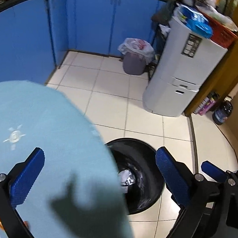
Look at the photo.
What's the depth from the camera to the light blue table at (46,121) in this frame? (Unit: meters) ~0.228 m.
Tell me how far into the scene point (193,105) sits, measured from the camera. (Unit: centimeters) ~101.8 cm.
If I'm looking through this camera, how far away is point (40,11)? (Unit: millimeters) ~565 mm.
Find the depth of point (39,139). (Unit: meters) ~0.207 m.
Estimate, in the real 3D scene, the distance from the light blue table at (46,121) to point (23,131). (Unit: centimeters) ~5.1 cm.
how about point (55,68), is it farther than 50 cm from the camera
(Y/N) Y.
